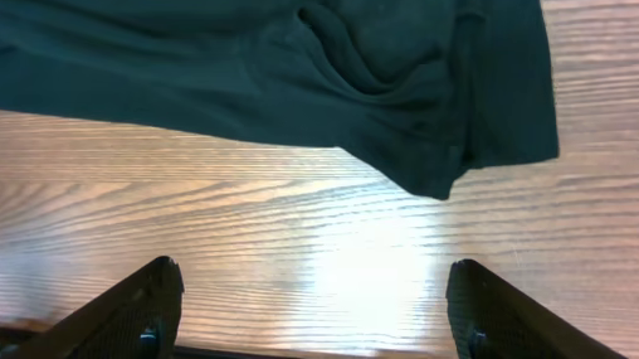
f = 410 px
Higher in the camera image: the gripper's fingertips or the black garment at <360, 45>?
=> The black garment at <360, 45>.
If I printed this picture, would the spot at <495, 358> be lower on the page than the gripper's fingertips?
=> Yes.
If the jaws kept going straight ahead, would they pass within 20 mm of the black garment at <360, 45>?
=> No.
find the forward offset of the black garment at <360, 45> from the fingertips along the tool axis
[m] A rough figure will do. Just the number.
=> 0.24
